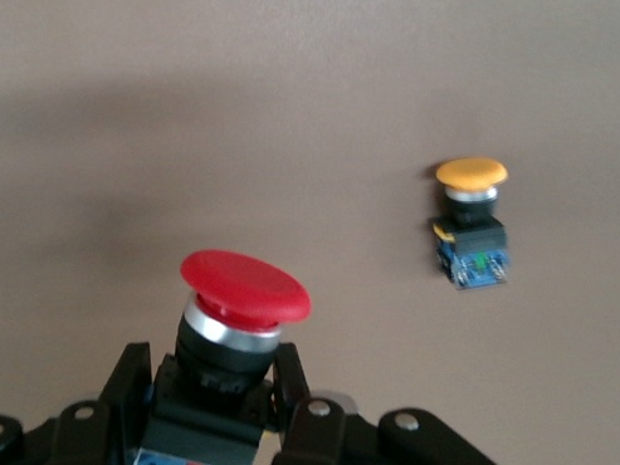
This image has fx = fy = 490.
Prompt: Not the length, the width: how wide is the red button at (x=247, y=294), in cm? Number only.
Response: 3.6

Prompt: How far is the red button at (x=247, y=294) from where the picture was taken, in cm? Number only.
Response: 12.7

